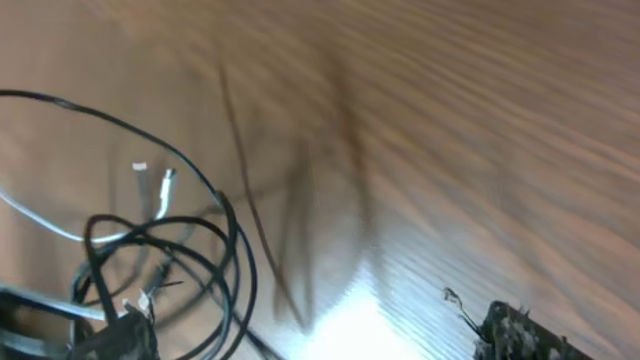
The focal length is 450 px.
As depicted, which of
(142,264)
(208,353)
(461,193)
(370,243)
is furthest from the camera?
(142,264)

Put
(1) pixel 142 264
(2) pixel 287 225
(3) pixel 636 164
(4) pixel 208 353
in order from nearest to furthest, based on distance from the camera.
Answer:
(3) pixel 636 164 < (2) pixel 287 225 < (4) pixel 208 353 < (1) pixel 142 264

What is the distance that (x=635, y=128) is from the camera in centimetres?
23.1

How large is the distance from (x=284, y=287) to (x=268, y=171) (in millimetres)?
89

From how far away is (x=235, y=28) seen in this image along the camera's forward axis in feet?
1.24

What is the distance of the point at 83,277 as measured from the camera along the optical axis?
0.47 meters

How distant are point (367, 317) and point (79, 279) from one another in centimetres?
33.9

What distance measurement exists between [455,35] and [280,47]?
0.14 meters

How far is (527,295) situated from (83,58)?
49.7 centimetres

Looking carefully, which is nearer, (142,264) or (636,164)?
(636,164)

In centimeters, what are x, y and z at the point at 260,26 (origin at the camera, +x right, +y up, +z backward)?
(-4.9, 12.4, -36.4)

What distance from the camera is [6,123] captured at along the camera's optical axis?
0.58 meters

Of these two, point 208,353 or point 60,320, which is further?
point 60,320

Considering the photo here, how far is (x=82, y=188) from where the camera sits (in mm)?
478

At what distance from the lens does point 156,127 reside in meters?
0.42

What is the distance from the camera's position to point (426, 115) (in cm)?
28.7

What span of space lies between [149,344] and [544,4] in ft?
0.88

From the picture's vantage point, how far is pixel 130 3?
45.7 cm

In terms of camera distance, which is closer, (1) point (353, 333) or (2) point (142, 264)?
(1) point (353, 333)

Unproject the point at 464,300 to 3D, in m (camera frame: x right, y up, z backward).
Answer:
(0.085, -0.071, -0.266)

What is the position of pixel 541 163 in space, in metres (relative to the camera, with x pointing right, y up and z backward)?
(0.122, 0.009, -0.251)

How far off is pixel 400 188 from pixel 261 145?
121 mm

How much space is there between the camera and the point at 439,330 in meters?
0.27
